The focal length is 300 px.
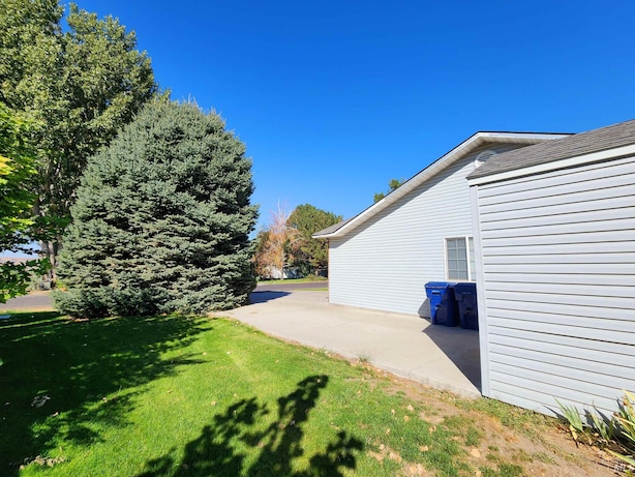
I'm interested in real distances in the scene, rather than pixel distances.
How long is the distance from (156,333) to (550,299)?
8.52 meters

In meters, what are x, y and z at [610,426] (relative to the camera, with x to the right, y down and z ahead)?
(2.92, 1.88, 2.97)

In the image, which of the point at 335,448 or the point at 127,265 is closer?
the point at 335,448

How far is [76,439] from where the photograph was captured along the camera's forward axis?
10.7 feet

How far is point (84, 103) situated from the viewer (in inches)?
644

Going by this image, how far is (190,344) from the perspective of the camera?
7.00 m

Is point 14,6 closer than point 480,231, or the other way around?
point 480,231

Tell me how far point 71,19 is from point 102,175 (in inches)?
474

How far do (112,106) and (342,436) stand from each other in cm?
1989

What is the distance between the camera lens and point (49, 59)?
1407cm

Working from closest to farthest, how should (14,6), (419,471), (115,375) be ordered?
(419,471) → (115,375) → (14,6)

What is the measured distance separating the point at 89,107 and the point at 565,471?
22.5 metres

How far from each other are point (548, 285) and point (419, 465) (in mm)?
2480

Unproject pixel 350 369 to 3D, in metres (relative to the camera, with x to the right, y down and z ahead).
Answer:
(0.56, 2.27, 5.16)

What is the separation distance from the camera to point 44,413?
12.4 feet

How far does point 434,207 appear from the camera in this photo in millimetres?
9641

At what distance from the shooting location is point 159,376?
5.04 metres

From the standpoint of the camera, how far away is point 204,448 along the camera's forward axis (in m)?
3.12

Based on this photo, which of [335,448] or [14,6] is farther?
[14,6]

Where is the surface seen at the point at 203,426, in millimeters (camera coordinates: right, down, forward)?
(-1338, 2204, 3519)

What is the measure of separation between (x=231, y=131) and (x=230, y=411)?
11.2m

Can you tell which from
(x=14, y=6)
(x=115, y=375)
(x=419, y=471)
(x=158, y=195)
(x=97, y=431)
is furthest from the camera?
(x=14, y=6)

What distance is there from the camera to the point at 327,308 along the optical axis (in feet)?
39.7
